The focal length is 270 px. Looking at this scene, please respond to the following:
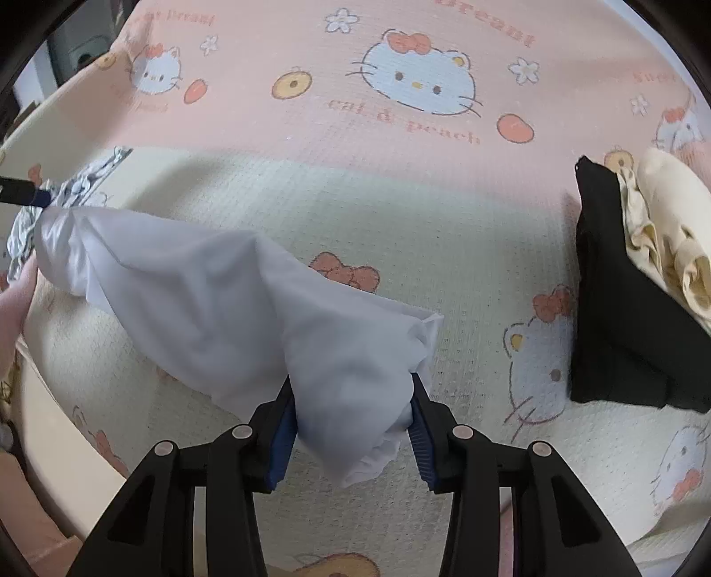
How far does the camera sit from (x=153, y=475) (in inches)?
1.96

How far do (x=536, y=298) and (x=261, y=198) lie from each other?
9.92 inches

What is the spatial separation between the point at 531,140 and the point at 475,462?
0.429 metres

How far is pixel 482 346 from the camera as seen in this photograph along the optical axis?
0.170m

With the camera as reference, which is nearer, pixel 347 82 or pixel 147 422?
pixel 147 422

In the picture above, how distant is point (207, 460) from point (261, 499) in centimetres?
8.8

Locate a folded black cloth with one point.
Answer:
[623, 310]

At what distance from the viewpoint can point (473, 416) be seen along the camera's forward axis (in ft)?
0.489

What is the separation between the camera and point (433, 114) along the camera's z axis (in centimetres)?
29.9

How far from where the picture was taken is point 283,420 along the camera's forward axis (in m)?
0.085

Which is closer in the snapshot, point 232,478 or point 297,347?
point 232,478

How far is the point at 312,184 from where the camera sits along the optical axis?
9.24 inches

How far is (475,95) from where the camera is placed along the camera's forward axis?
0.284m

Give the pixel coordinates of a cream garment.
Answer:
(667,231)

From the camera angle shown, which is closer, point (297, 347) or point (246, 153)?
point (297, 347)

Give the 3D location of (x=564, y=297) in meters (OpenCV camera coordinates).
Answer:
(0.183, -0.004, 0.190)

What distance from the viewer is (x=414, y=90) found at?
0.946 feet

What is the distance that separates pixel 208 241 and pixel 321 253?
0.304 feet

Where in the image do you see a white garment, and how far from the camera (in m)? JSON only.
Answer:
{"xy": [200, 284], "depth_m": 0.121}

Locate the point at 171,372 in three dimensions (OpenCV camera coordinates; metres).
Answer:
(-0.109, 0.042, 0.133)
